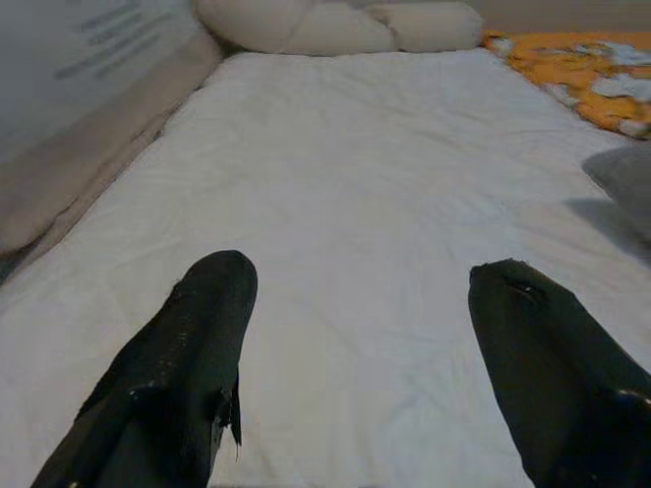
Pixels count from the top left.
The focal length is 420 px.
Q: depth of point (413, 387)
Round it.
A: 29 cm
Q: depth of point (334, 96)
Round it.
A: 78 cm
Q: depth of point (636, 271)
Round it.
A: 38 cm
